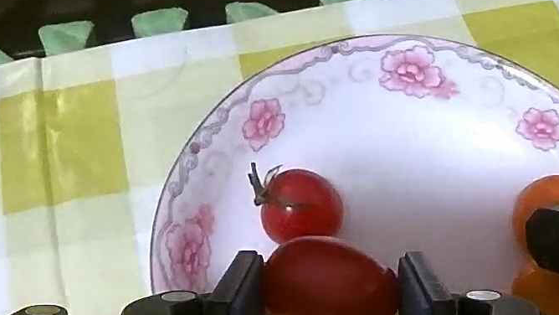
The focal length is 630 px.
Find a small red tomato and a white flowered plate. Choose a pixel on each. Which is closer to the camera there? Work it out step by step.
Small red tomato: at (299, 203), depth ≈ 21.1 cm
White flowered plate: at (429, 135), depth ≈ 25.4 cm
Comparison: 21.1 < 25.4
Answer: small red tomato
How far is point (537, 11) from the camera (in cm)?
31.0
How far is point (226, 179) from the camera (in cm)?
22.3
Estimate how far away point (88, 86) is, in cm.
26.1
